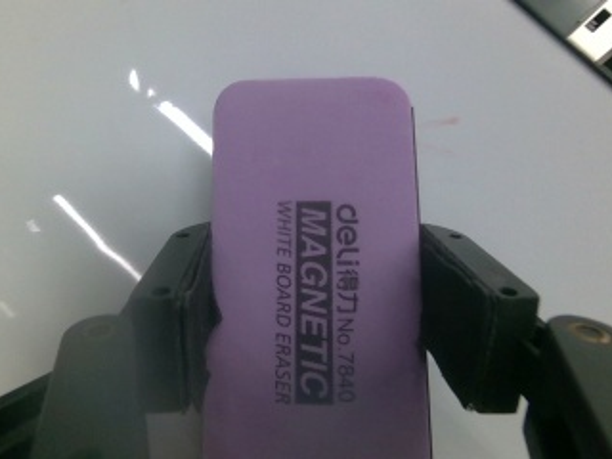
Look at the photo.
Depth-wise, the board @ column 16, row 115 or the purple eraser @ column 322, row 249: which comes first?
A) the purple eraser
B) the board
A
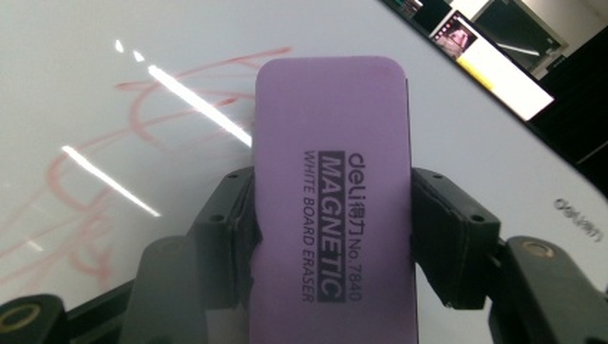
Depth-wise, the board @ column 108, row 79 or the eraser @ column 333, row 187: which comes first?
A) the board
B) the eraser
B
